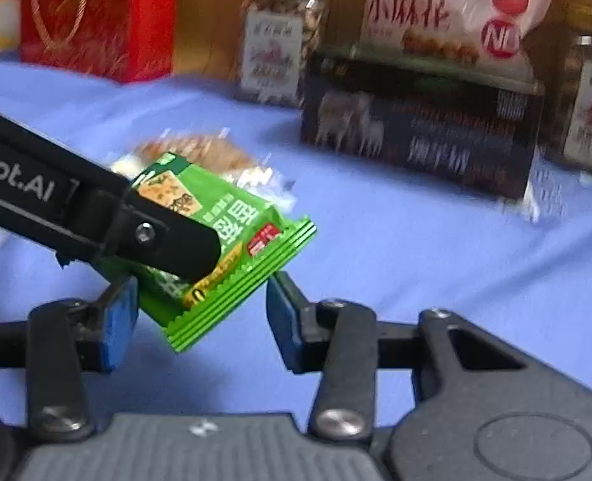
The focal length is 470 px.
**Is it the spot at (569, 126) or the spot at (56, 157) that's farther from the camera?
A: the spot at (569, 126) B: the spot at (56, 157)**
A

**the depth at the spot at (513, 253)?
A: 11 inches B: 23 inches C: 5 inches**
A

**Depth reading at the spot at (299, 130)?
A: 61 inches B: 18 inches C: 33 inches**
B

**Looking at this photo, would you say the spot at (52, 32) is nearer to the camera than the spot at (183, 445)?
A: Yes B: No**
B

